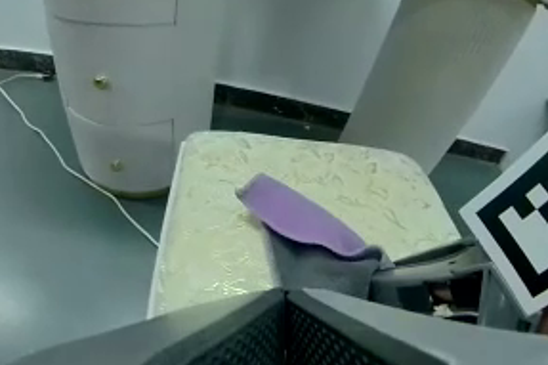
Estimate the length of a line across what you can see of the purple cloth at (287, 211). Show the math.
Actual size ~ 11.9 cm
Edge pixels: (247, 185), (355, 257)
Apparent size = sqrt((355 - 247)**2 + (257 - 185)**2) = 130 px
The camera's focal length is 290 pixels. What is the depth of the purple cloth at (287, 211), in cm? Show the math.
Depth = focal length * actual size / apparent size = 290 * 11.9 / 130 = 26.5 cm
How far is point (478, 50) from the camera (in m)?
0.485
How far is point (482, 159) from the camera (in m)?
1.310
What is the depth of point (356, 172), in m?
0.355
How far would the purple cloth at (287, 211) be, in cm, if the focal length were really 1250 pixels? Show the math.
Depth = focal length * actual size / apparent size = 1250 * 11.9 / 130 = 114.4 cm
